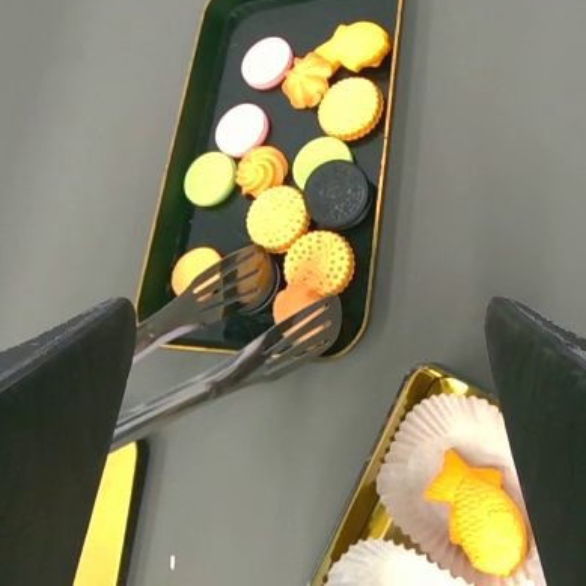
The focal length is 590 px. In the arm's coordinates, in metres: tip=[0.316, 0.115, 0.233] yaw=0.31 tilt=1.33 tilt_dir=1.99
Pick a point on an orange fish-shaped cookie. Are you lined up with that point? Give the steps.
Orange fish-shaped cookie: at (485, 524)
Spot straight below the gripper: (467, 408)
Error right in the picture: about 0.004 m
Error up in the picture: about -0.055 m
Picture right, in the arm's axes = (cos(yaw), sin(yaw)) = (cos(0.31), sin(0.31)) = (0.952, 0.305)
Picture up, in the arm's axes = (-sin(yaw), cos(yaw)) = (-0.305, 0.952)
Move = error right * picture right + error up * picture up = 0.004 * (0.952, 0.305) + (-0.055) * (-0.305, 0.952) = (0.021, -0.051) m
Goal = tip + move = (0.316, 0.115) + (0.021, -0.051) = (0.337, 0.064) m
Distance to move = sqrt(0.021^2 + (-0.051)^2) = 0.055 m
Lined up (within 0.02 m)? 0.055 >= 0.02, so no
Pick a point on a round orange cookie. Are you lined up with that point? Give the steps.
Round orange cookie: at (318, 262)
Spot straight below the gripper: (467, 408)
Error right in the picture: about -0.087 m
Error up in the picture: about 0.097 m
Picture right, in the arm's axes = (cos(yaw), sin(yaw)) = (cos(0.31), sin(0.31)) = (0.952, 0.305)
Picture up, in the arm's axes = (-sin(yaw), cos(yaw)) = (-0.305, 0.952)
Move = error right * picture right + error up * picture up = -0.087 * (0.952, 0.305) + 0.097 * (-0.305, 0.952) = (-0.112, 0.066) m
Goal = tip + move = (0.316, 0.115) + (-0.112, 0.066) = (0.204, 0.181) m
Distance to move = sqrt((-0.112)^2 + 0.066^2) = 0.130 m
Lined up (within 0.02 m)? 0.130 >= 0.02, so no
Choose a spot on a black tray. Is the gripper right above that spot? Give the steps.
Black tray: at (299, 5)
Spot straight below the gripper: (467, 408)
Error right in the picture: about -0.107 m
Error up in the picture: about 0.332 m
Picture right, in the arm's axes = (cos(yaw), sin(yaw)) = (cos(0.31), sin(0.31)) = (0.952, 0.305)
Picture up, in the arm's axes = (-sin(yaw), cos(yaw)) = (-0.305, 0.952)
Move = error right * picture right + error up * picture up = -0.107 * (0.952, 0.305) + 0.332 * (-0.305, 0.952) = (-0.203, 0.283) m
Goal = tip + move = (0.316, 0.115) + (-0.203, 0.283) = (0.113, 0.398) m
Distance to move = sqrt((-0.203)^2 + 0.283^2) = 0.348 m
Lined up (within 0.02 m)? 0.348 >= 0.02, so no
